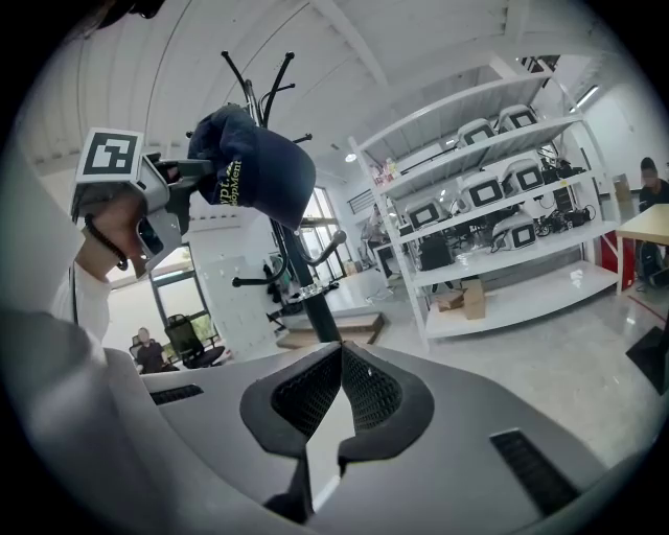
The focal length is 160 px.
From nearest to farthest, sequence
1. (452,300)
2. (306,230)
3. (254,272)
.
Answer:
(452,300) → (254,272) → (306,230)

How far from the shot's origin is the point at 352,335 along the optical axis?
1.807 metres

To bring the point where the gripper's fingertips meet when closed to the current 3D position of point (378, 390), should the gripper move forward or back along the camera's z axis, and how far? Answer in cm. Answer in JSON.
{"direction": "back", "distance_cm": 3.7}

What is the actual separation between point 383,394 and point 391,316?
198.4cm

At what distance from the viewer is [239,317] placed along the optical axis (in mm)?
2387

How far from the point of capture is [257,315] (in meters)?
2.633

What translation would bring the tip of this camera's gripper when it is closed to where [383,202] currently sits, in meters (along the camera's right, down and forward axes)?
(0.303, -0.532, 0.985)

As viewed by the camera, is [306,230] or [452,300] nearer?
[452,300]

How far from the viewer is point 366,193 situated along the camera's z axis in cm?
592.4

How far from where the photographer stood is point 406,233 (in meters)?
1.161

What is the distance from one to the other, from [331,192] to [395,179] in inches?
229.73

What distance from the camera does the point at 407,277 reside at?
1.117m

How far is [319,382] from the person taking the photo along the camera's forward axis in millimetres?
80

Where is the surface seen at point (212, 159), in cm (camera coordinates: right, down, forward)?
(-18.7, -15.5, 16.1)

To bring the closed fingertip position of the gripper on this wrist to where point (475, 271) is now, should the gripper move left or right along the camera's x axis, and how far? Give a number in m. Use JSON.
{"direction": "right", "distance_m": 0.880}

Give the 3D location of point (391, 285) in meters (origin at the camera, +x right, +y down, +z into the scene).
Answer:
(0.796, 0.304, 2.507)

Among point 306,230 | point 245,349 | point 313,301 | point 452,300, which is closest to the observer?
point 313,301

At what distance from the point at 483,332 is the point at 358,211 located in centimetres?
602.6

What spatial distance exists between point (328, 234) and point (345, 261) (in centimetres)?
122.3

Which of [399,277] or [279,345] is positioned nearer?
[279,345]

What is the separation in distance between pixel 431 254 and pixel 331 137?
6.868ft

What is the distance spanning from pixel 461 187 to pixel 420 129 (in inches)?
23.48

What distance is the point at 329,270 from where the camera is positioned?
5393mm

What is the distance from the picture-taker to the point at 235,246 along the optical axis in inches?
115.71

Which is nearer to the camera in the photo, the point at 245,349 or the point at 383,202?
the point at 383,202

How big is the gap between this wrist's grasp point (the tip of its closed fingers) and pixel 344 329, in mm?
1978

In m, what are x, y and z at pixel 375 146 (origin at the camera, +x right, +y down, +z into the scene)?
(0.266, -0.976, 1.081)
